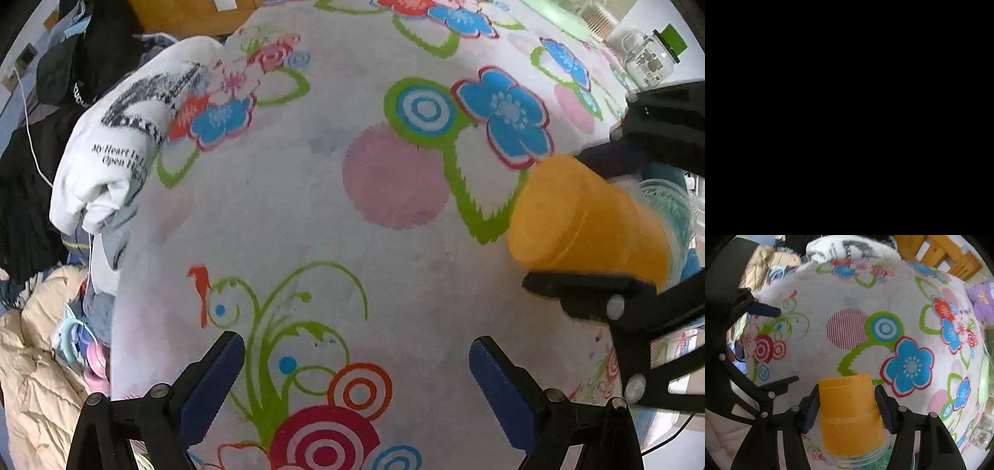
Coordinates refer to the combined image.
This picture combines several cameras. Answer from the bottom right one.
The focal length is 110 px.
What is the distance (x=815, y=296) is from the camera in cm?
14.7

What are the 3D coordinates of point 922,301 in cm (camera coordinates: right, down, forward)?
(13.1, -10.2, 14.6)

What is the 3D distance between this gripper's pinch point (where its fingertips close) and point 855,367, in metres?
0.029

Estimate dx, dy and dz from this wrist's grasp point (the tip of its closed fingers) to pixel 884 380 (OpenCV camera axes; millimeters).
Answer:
(46, -7, 13)

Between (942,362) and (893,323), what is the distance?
0.377 ft

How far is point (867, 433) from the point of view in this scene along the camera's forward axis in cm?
8.2

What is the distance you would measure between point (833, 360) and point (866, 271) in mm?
161

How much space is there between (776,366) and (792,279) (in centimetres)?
16.1

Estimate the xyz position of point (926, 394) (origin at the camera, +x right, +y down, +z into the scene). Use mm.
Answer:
(124, 56, 140)

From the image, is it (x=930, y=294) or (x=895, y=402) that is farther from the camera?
(x=930, y=294)

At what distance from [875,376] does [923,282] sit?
0.213 m

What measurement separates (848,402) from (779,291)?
0.214 metres

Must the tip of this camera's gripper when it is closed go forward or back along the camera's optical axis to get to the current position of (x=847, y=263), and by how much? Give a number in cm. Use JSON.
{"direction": "forward", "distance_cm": 2.0}

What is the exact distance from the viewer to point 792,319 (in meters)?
0.146

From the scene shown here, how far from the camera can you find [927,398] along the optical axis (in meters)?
0.140

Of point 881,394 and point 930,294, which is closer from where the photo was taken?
point 881,394

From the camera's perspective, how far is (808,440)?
139mm

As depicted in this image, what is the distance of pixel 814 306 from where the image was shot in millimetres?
147

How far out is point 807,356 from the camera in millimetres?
144

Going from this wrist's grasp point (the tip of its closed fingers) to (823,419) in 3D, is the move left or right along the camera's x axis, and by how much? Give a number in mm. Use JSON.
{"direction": "left", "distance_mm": 25}

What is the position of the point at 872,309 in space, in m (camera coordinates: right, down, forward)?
(0.033, -0.070, 0.146)

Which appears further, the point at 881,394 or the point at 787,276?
the point at 787,276

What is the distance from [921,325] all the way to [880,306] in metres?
0.074

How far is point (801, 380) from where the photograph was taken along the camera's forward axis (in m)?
0.143

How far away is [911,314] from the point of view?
145 mm
